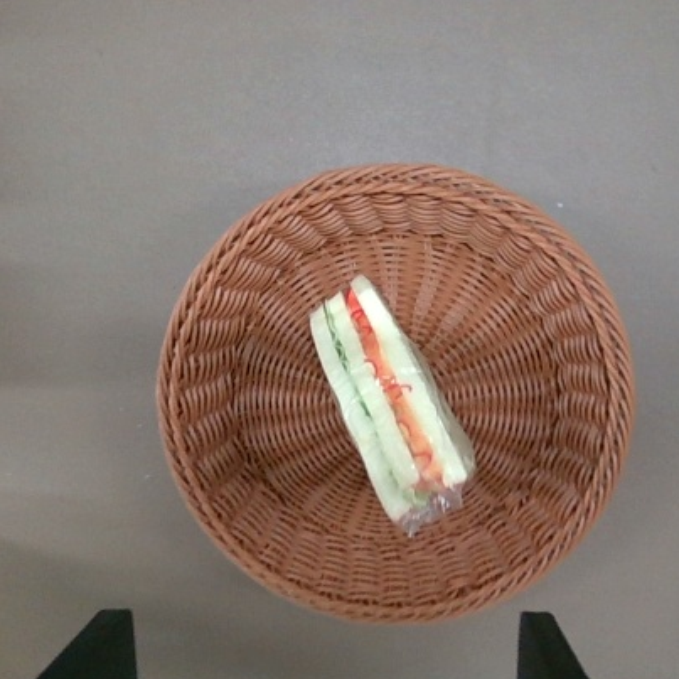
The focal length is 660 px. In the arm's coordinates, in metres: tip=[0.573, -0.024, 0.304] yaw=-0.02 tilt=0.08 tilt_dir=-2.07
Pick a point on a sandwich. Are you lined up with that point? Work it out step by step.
Sandwich: at (395, 413)
Going straight down, the gripper lands at: (369, 420)
Gap right in the image ≈ 0.014 m
Gap up in the image ≈ 0.004 m
Image right, in the arm's axes = (cos(yaw), sin(yaw)) = (cos(-0.02), sin(-0.02)) = (1.000, -0.020)
Image up, in the arm's axes = (-sin(yaw), cos(yaw)) = (0.020, 1.000)
Move = gap right × image right + gap up × image up = 0.014 × (1.000, -0.020) + 0.004 × (0.020, 1.000) = (0.014, 0.004) m
Target = tip + move = (0.573, -0.024) + (0.014, 0.004) = (0.587, -0.020) m
Length of the move = √(0.014² + 0.004²) = 0.015 m
Lined up (within 0.02 m)? 0.015 < 0.02, so yes
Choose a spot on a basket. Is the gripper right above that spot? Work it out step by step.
Basket: at (243, 506)
Going straight down, the gripper lands at: (369, 420)
Gap right in the image ≈ -0.090 m
Gap up in the image ≈ -0.078 m
Image right, in the arm's axes = (cos(yaw), sin(yaw)) = (cos(-0.02), sin(-0.02)) = (1.000, -0.020)
Image up, in the arm's axes = (-sin(yaw), cos(yaw)) = (0.020, 1.000)
Move = gap right × image right + gap up × image up = -0.090 × (1.000, -0.020) + (-0.078) × (0.020, 1.000) = (-0.092, -0.076) m
Target = tip + move = (0.573, -0.024) + (-0.092, -0.076) = (0.481, -0.100) m
Length of the move = √((-0.092)² + (-0.076)²) = 0.119 m
Lined up (within 0.02 m)? 0.119 ≥ 0.02, so no
